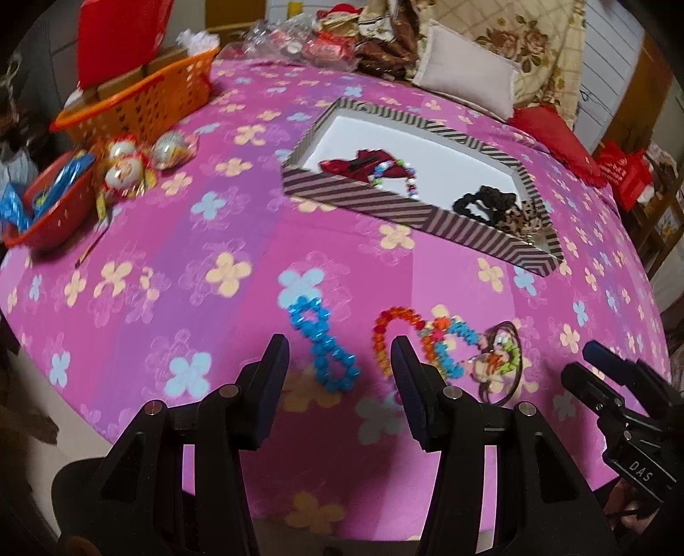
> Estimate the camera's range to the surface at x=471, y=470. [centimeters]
4.6 cm
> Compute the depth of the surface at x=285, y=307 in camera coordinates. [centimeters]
19.6 cm
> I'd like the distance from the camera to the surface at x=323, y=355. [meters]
0.179 m
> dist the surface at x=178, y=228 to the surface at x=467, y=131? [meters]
0.519 m
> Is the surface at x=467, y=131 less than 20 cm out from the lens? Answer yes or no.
no
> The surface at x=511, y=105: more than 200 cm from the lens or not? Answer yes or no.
no
